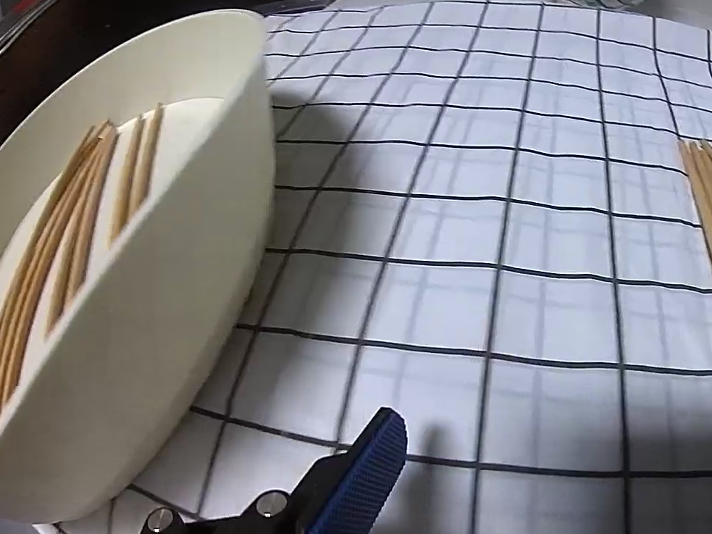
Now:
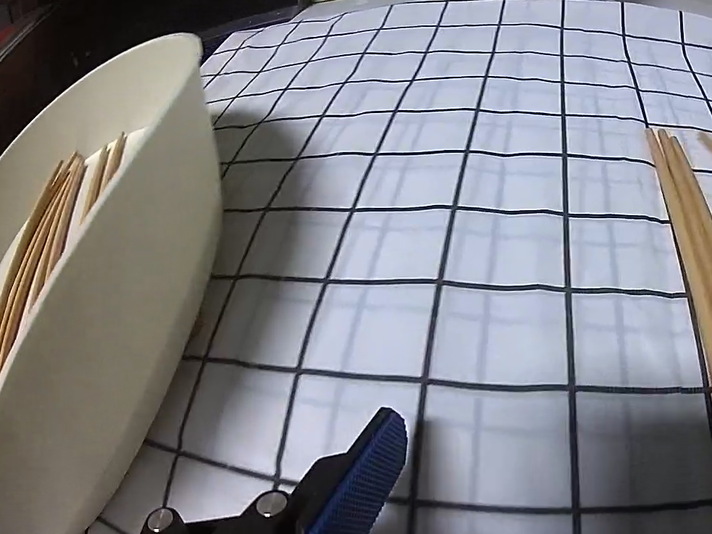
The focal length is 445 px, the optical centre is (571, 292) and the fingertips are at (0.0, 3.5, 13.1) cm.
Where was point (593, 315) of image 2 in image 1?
[637, 304]
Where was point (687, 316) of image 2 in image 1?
out of view
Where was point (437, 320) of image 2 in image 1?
[497, 301]
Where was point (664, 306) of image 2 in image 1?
[698, 299]
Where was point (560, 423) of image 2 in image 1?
[611, 397]
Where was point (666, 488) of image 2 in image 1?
[702, 458]
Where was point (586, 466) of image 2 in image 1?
[634, 435]
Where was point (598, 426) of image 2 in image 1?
[644, 401]
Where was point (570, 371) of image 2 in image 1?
[619, 351]
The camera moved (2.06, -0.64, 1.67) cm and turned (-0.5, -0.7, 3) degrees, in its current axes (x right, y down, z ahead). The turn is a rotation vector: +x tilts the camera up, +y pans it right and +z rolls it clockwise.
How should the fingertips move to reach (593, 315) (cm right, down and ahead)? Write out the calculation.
In image 1: (637, 304)
Lens distortion: small
Without the rotation = (637, 304) rotated by (0.5, 0.7, -3) degrees = (643, 297)
Disparity in x = 643 - 593 = 50 px
Pixels from centre = 643 - 571 = 72 px
Depth = (focal length * move right - pixels from centre * move ahead) / disparity = (445 * 2.06 - 72 * 1.67) / 50 = (916.7 - 120.24) / 50 = 796.46 / 50 = 15.9 cm
Right of the camera = (x - centre x) * depth / focal length = (593 - 571) * 15.9 / 445 = 0.8 cm
Down from the camera = (y - centre y) * depth / focal length = (315 - 292) * 15.9 / 445 = 0.8 cm
From the fingertips = (right, down, depth) - fingertips = (0.8, 0.8, 15.9) - (0.0, 3.5, 13.1) = (0.8, -2.7, 2.8) cm
Between the fingers? no
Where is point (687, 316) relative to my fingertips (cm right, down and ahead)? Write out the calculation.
In image 1: out of view, so can't triangulate
Depth ~ 15.9 cm
Right of the camera = (x - centre x) * depth / focal length = (687 - 571) * 15.9 / 445 = 4.1 cm
Down from the camera = (y - centre y) * depth / focal length = (316 - 292) * 15.9 / 445 = 0.9 cm
From the fingertips = (right, down, depth) - fingertips = (4.1, 0.9, 15.9) - (0.0, 3.5, 13.1) = (4.1, -2.6, 2.8) cm
Between the fingers? no
